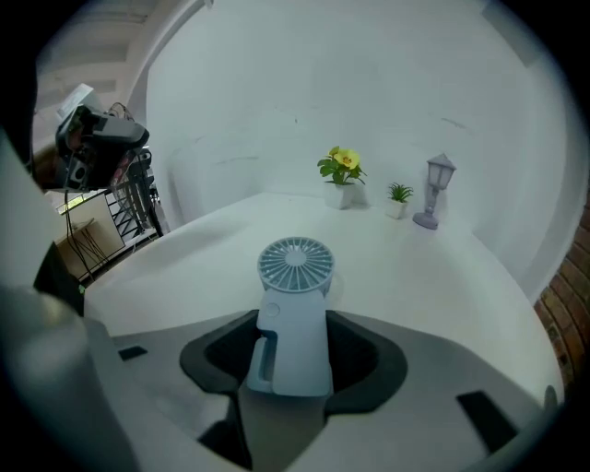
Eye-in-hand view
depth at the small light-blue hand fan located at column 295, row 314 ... 8.8cm
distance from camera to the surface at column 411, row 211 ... 35.3cm
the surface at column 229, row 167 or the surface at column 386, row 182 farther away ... The surface at column 229, row 167
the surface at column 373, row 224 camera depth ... 29.3cm
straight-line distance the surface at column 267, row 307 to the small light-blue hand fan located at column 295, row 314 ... 2.1cm
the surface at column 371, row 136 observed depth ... 31.3cm
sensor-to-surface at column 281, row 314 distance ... 8.9cm
